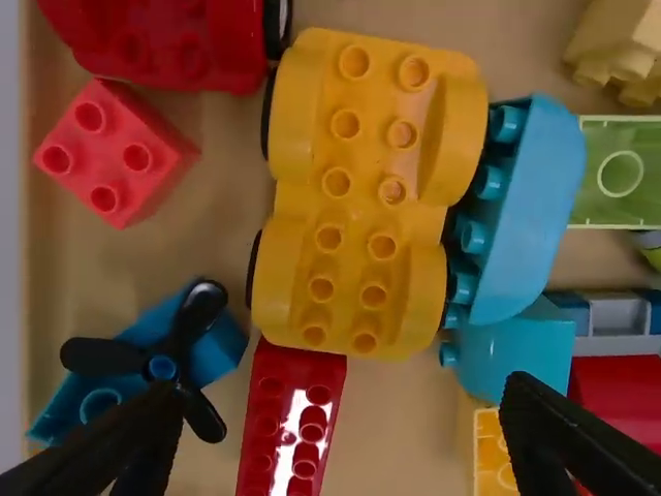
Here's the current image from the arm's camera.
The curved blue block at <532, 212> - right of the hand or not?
Yes.
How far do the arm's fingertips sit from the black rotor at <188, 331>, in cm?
Close to 7 cm.
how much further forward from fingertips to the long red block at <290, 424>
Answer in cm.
3 cm ahead.
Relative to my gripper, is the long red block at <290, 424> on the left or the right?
Looks like left.
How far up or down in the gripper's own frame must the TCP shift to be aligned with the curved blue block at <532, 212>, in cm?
Move the gripper 3 cm up.
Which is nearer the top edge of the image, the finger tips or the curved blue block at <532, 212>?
The curved blue block at <532, 212> is closer to the top edge than the finger tips.
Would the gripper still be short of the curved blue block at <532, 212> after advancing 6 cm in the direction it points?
No.
